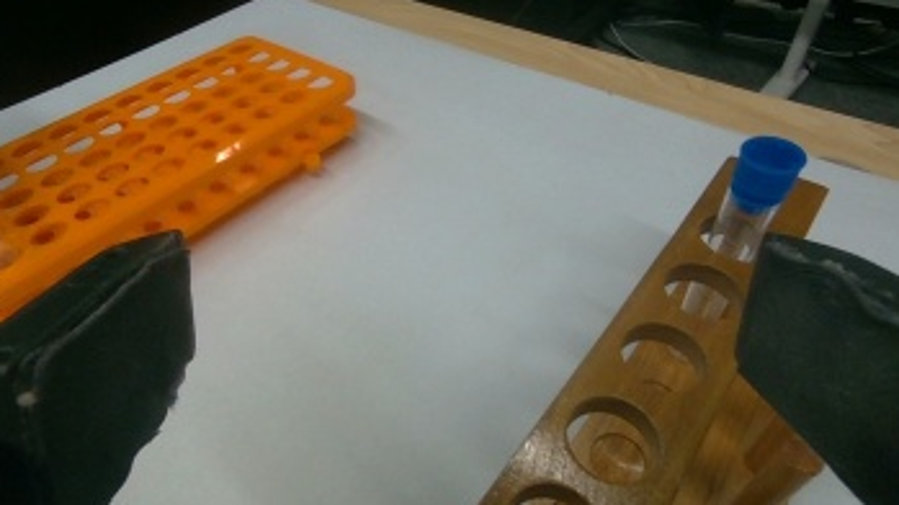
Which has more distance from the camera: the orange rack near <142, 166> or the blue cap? The orange rack is the more distant one.
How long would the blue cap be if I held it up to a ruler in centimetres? Roughly 2.1 cm at its longest.
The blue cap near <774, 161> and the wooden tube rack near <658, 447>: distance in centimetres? Best guess: 8.4 cm.
